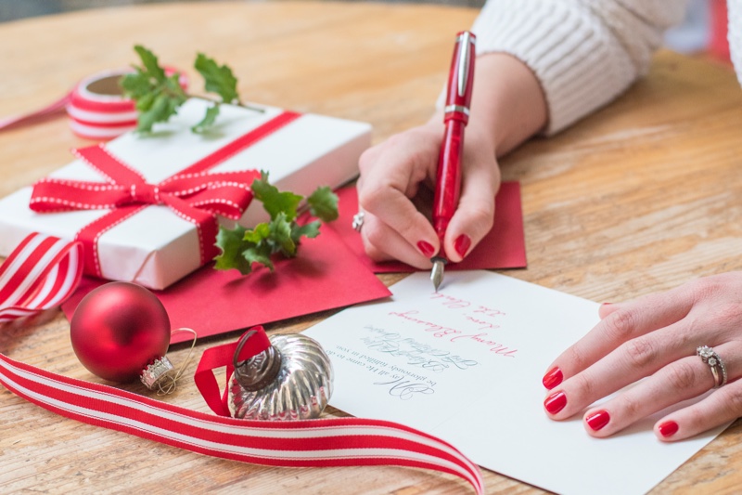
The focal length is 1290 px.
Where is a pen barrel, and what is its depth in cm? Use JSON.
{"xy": [448, 176], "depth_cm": 65.5}
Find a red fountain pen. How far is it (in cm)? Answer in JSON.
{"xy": [453, 142], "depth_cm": 66.8}
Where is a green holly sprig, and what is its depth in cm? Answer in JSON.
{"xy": [274, 229], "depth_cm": 64.0}
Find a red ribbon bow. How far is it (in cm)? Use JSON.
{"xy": [169, 193], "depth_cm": 66.7}
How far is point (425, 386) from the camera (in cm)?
54.8
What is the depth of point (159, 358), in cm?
55.9
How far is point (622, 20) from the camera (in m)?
0.828
